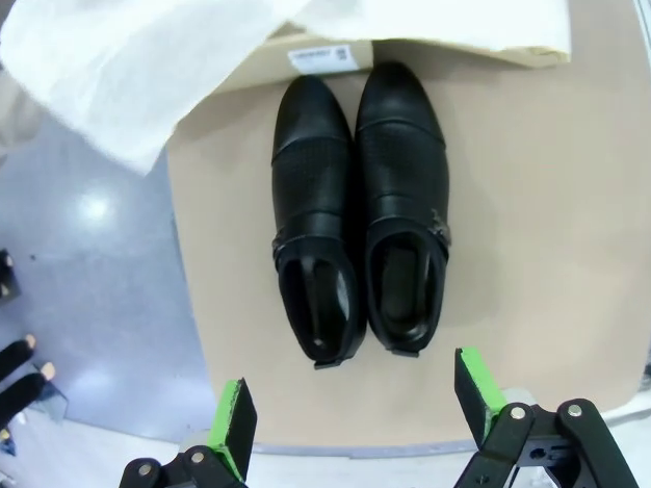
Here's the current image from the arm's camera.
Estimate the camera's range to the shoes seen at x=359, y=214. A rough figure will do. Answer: Approximately 33 cm
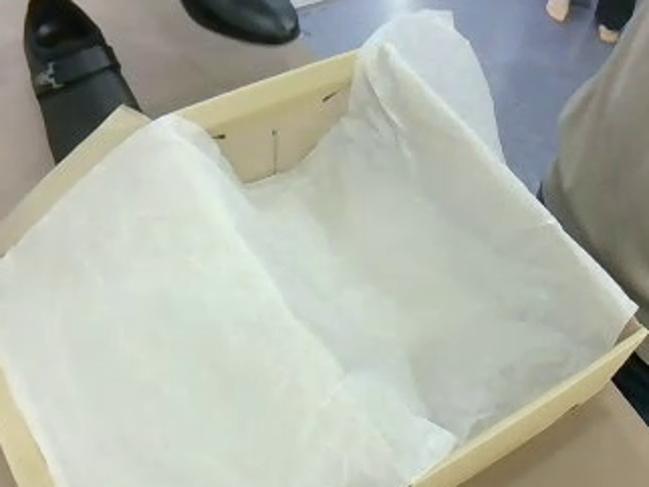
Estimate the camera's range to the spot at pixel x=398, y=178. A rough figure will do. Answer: Approximately 58 cm
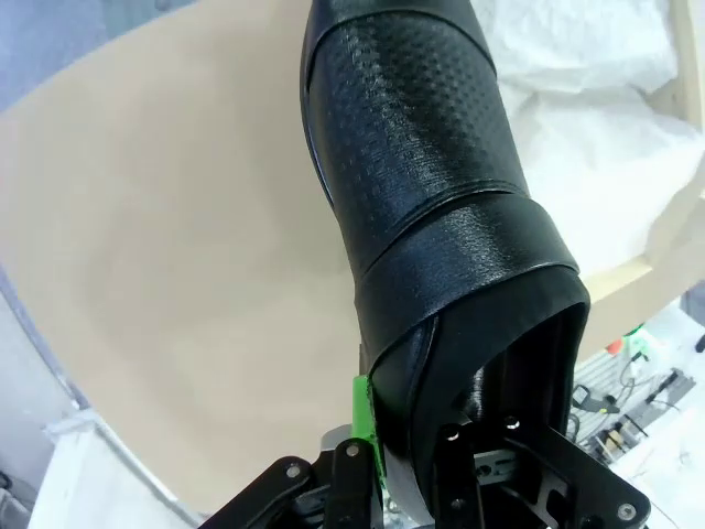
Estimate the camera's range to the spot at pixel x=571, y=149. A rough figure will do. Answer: Approximately 33 cm
